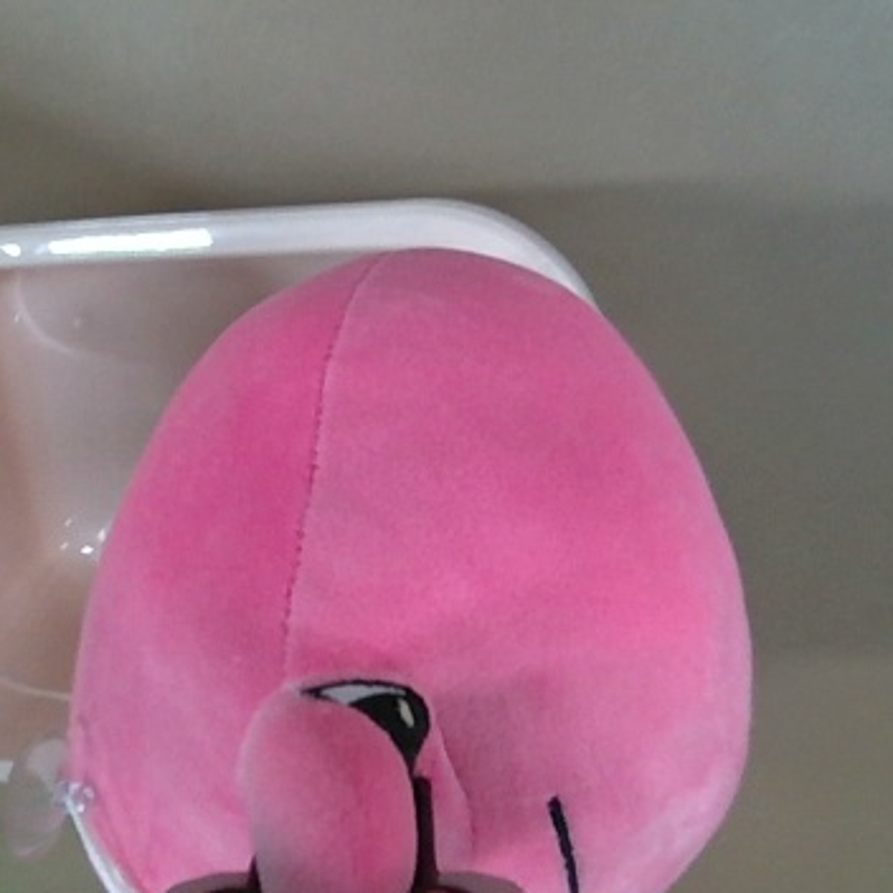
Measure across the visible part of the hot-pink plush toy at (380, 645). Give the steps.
True size ≈ 13.4 cm
Edges: (85, 817), (695, 464)
Apparent size = √((695 − 85)² + (817 − 464)²) = 705 px
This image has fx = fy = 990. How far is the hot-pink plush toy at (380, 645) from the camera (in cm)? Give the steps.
Distance = focal length × true size ÷ apparent size = 990 × 13.4 ÷ 705 = 18.8 cm
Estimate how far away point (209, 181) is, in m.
0.461
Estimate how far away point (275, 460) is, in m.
0.182
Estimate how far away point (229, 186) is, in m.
0.460
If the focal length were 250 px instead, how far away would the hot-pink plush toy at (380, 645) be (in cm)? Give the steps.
Distance = focal length × true size ÷ apparent size = 250 × 13.4 ÷ 705 = 4.8 cm
